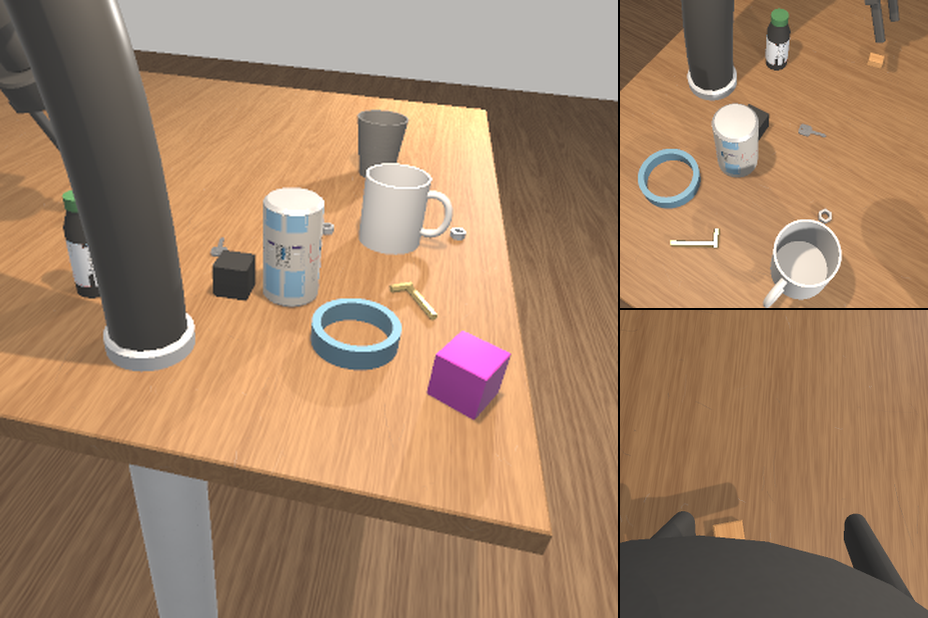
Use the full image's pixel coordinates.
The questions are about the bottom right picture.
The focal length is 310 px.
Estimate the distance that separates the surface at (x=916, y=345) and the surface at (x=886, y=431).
Straight line: 0.107 meters.
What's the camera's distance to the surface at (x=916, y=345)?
Looks like 0.309 meters.
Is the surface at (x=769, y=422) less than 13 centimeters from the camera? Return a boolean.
False
